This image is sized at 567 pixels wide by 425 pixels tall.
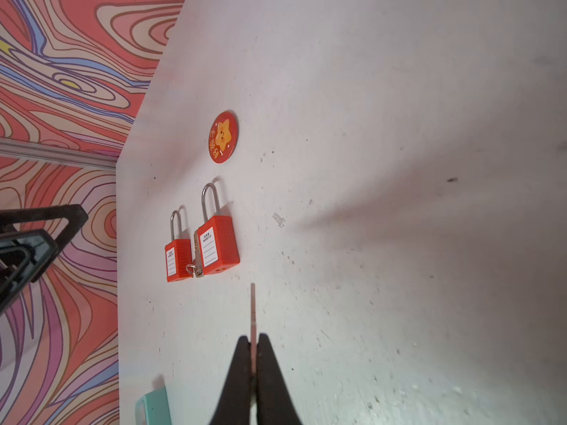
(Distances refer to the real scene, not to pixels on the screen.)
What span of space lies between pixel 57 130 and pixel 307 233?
75.4 centimetres

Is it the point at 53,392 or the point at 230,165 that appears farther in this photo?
the point at 53,392

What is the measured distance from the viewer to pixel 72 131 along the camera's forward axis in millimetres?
565

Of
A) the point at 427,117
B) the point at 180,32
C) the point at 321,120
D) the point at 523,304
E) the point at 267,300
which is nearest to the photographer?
the point at 523,304

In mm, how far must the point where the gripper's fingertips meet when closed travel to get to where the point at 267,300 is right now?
101

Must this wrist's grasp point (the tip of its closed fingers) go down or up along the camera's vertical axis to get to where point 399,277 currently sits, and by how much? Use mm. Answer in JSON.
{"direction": "up", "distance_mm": 20}

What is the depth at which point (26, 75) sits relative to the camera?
1.343 feet

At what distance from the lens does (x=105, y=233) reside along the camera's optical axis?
65.6 centimetres

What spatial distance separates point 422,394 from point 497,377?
3.1cm

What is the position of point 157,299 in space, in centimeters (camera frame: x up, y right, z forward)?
(-13.6, -21.1, 37.0)

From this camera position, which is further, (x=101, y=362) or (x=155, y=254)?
(x=101, y=362)

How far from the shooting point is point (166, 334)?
0.337m

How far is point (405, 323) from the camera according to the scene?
127 millimetres

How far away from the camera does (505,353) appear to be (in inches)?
4.11

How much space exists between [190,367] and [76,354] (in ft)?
1.706

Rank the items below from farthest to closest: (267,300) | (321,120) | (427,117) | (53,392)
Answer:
(53,392) → (267,300) → (321,120) → (427,117)

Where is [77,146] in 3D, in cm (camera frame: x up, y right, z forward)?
(18.4, -60.6, 61.9)

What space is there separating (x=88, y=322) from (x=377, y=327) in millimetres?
760

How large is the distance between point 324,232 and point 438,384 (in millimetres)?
85

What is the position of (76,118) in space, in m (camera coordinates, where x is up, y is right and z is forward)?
(0.224, -0.525, 0.531)

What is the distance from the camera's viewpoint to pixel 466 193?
0.373 feet

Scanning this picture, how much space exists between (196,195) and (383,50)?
0.232 metres

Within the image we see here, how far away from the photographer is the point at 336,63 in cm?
15.9

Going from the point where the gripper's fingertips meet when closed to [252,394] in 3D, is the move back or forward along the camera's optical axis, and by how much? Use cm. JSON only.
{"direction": "back", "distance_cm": 2.8}

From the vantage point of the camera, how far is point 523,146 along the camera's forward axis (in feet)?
0.339

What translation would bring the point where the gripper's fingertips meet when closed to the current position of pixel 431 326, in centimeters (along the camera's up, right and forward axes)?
(0.1, 8.1, 2.7)

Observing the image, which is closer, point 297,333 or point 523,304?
point 523,304
